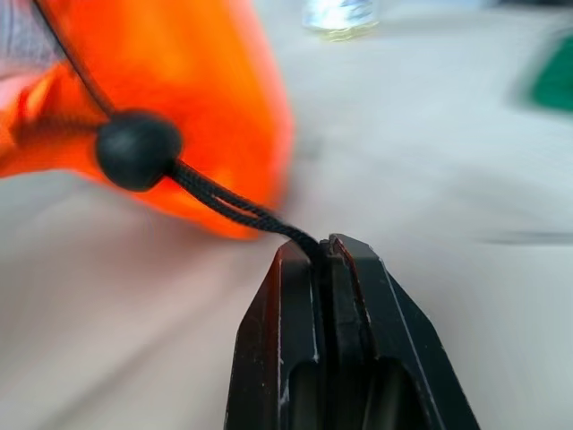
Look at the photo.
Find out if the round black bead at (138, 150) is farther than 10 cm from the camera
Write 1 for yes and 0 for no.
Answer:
0
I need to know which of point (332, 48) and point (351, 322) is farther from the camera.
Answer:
Point (332, 48).
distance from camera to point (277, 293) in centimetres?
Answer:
6.8 cm.
